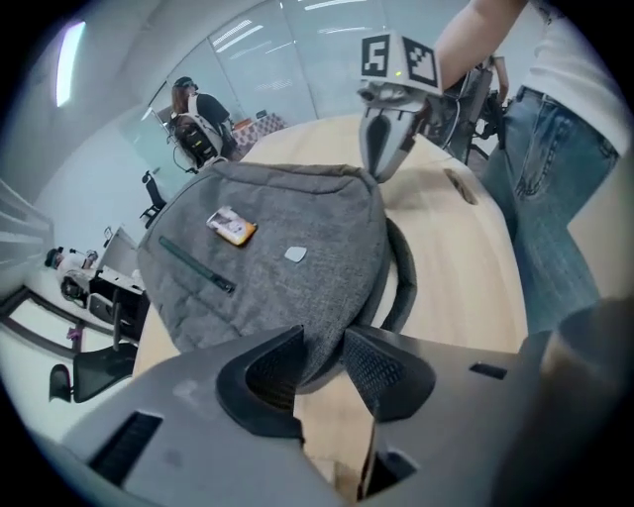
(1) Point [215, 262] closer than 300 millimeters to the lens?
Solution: Yes
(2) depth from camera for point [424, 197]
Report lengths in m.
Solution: The depth is 0.204 meters.
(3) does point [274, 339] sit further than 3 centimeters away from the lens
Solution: Yes
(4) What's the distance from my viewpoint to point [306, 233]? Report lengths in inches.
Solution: Maybe 6.1 inches.
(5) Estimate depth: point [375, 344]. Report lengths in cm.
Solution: It's 6.8 centimeters away.
